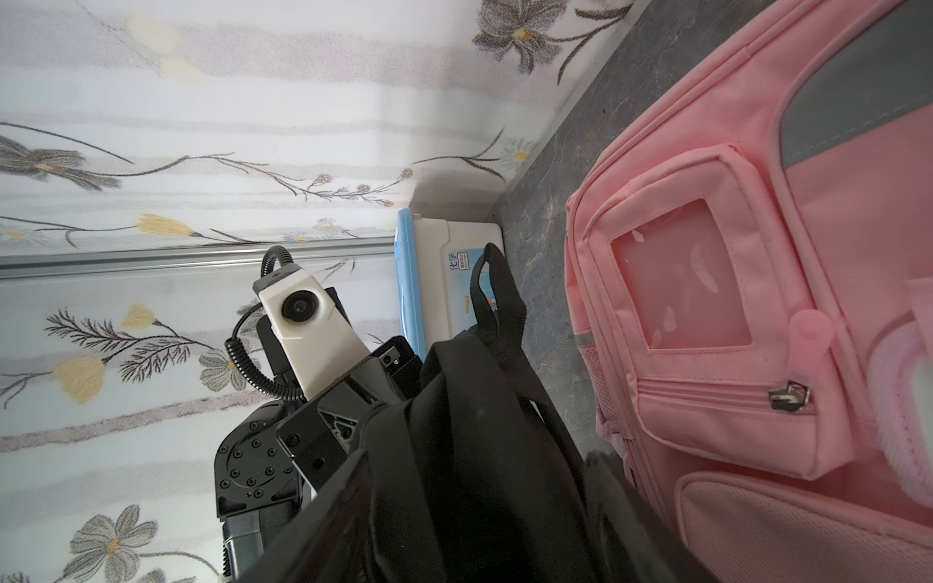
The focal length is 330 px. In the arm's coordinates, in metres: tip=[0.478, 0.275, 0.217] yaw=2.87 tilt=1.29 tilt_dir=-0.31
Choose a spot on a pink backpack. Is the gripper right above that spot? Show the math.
Pink backpack: pixel (750, 251)
Spot straight below the gripper: (833, 374)
Offset right in the image ≈ -0.043 m
Offset up in the image ≈ 0.035 m
Image right, in the arm's axes = (cos(yaw), sin(yaw)) = (cos(2.87), sin(2.87)) = (-0.963, 0.268)
Image up, in the arm's axes = (-sin(yaw), cos(yaw)) = (-0.268, -0.963)
Move = offset right × image right + offset up × image up = -0.043 × (-0.963, 0.268) + 0.035 × (-0.268, -0.963) = (0.032, -0.045) m
Target = tip + move = (0.478, 0.275) + (0.032, -0.045) = (0.510, 0.230) m
Length of the move = √(0.032² + (-0.045)²) = 0.055 m
Lined up (within 0.02 m)? 0.055 ≥ 0.02, so no
